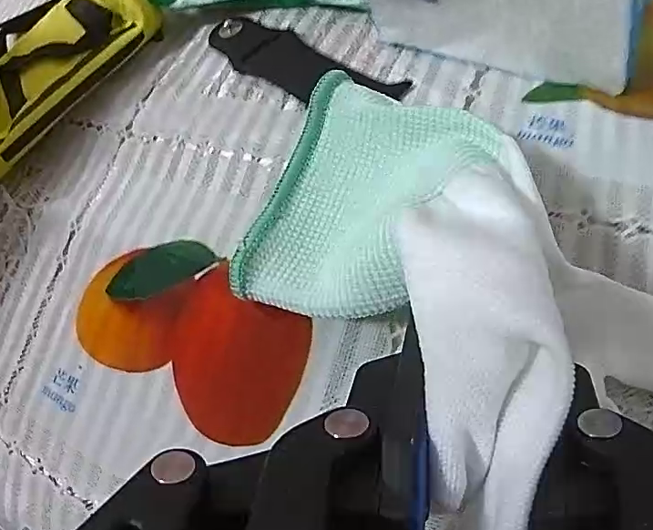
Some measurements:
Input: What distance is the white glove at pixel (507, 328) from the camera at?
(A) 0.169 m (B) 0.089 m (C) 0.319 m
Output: B
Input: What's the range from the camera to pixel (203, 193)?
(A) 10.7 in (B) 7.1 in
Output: B
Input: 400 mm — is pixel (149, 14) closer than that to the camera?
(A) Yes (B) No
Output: A
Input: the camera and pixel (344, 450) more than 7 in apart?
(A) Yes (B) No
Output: B
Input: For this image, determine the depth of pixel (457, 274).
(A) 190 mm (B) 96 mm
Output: B
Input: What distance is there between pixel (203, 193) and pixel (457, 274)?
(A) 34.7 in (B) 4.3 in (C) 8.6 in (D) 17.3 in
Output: B
